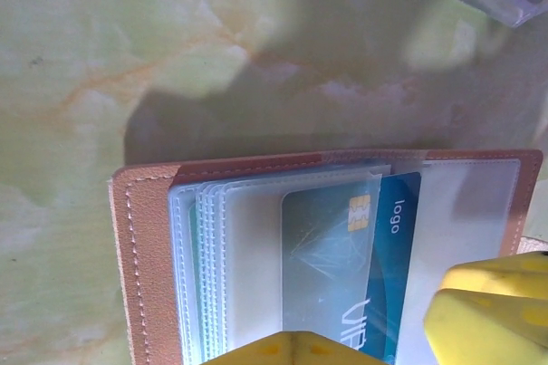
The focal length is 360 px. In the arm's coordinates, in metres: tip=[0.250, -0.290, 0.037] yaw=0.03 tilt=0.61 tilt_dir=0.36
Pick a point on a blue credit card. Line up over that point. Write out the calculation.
Blue credit card: pixel (349, 262)
Going straight down, the gripper lands at: (276, 311)
Error right in the picture ~ 0.025 m
Error up in the picture ~ 0.009 m
Picture right, in the arm's axes = (cos(yaw), sin(yaw)) = (cos(0.03), sin(0.03)) = (1.000, 0.030)
Picture up, in the arm's axes = (-sin(yaw), cos(yaw)) = (-0.030, 1.000)
Move = error right * picture right + error up * picture up = 0.025 * (1.000, 0.030) + 0.009 * (-0.030, 1.000) = (0.025, 0.010) m
Goal = tip + move = (0.250, -0.290) + (0.025, 0.010) = (0.275, -0.280) m
Length of the move = sqrt(0.025**2 + 0.010**2) = 0.027 m
Already lined up (within 0.02 m)? 0.027 >= 0.02, so no
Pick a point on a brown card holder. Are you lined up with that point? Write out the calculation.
Brown card holder: pixel (145, 272)
Going straight down, the gripper lands at: (276, 311)
Error right in the picture ~ -0.033 m
Error up in the picture ~ 0.017 m
Picture right, in the arm's axes = (cos(yaw), sin(yaw)) = (cos(0.03), sin(0.03)) = (1.000, 0.030)
Picture up, in the arm's axes = (-sin(yaw), cos(yaw)) = (-0.030, 1.000)
Move = error right * picture right + error up * picture up = -0.033 * (1.000, 0.030) + 0.017 * (-0.030, 1.000) = (-0.034, 0.016) m
Goal = tip + move = (0.250, -0.290) + (-0.034, 0.016) = (0.216, -0.274) m
Length of the move = sqrt((-0.034)**2 + 0.016**2) = 0.038 m
Lined up (within 0.02 m)? 0.038 >= 0.02, so no
